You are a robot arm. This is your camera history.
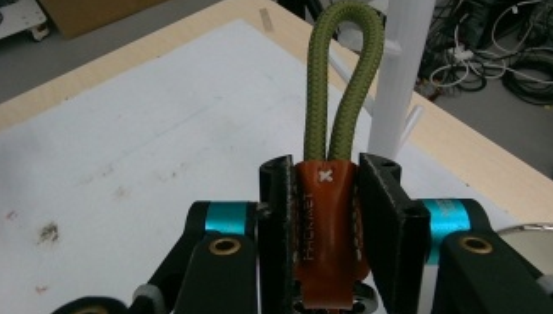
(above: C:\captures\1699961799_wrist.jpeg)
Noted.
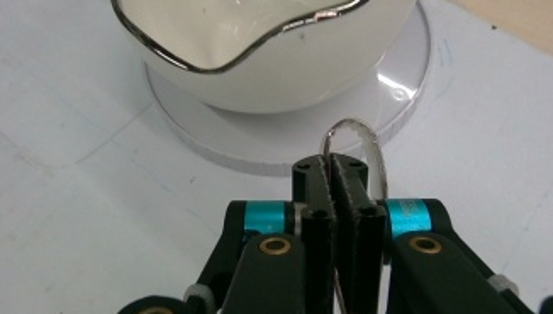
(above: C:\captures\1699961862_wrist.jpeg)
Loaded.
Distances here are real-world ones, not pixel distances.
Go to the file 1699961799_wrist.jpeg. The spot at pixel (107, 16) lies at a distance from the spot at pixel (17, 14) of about 390 mm.
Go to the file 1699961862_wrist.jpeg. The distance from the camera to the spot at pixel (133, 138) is 210 mm.
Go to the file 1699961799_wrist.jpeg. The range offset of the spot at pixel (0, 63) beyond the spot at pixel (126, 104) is 1195 mm.
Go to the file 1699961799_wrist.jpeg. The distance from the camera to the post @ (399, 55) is 180 mm.
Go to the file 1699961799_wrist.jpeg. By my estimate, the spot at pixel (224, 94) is 453 mm from the camera.
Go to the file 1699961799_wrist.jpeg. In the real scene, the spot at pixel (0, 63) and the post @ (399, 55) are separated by 1970 mm, point to point.
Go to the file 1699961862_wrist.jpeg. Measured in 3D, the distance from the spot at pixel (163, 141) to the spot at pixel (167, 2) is 72 mm.
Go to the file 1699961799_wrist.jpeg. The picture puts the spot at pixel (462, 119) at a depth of 1245 mm.
